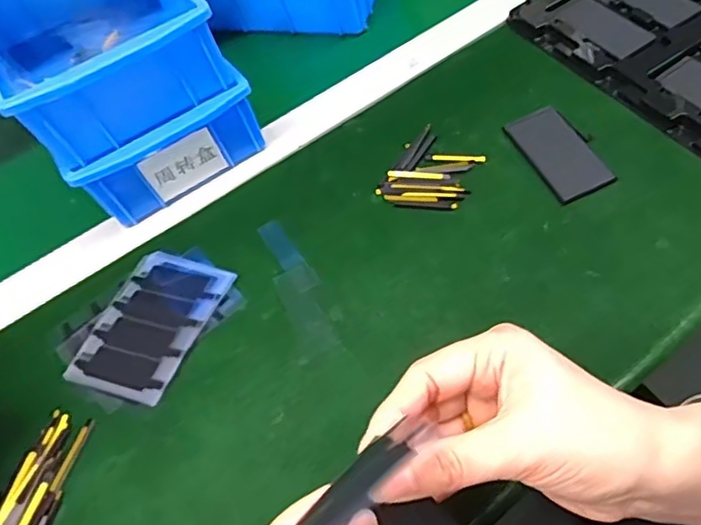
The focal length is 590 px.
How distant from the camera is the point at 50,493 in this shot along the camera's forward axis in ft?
1.230

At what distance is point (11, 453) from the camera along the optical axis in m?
0.394

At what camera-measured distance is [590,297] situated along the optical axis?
353 millimetres

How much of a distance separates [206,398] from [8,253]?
452 millimetres

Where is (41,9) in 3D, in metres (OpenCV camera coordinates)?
(-0.249, -0.211, 0.531)

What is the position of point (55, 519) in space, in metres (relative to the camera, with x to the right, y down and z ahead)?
(-0.157, 0.140, 0.367)

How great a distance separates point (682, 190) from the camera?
37.4cm

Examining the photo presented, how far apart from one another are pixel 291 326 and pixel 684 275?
0.255 metres

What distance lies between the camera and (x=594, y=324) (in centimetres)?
34.4

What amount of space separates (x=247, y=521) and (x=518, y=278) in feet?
0.681

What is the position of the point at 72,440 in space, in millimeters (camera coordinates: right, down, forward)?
(-158, 103, 389)

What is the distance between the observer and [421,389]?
9.56 inches

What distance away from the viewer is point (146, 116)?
42.2 centimetres

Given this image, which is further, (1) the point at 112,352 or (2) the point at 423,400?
(1) the point at 112,352

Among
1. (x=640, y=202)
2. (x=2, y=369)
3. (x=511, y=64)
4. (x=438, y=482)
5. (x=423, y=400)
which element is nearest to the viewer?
(x=438, y=482)

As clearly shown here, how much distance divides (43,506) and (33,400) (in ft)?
0.227

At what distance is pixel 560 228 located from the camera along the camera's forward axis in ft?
1.269

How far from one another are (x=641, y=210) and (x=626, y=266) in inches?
1.74

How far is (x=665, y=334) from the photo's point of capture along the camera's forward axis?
0.331 m

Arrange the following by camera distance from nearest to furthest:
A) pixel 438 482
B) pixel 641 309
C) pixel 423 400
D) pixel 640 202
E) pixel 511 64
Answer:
pixel 438 482 → pixel 423 400 → pixel 641 309 → pixel 640 202 → pixel 511 64

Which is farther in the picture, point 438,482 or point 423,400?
point 423,400

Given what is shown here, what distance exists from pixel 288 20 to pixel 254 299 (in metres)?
0.297

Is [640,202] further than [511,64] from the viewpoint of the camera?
No
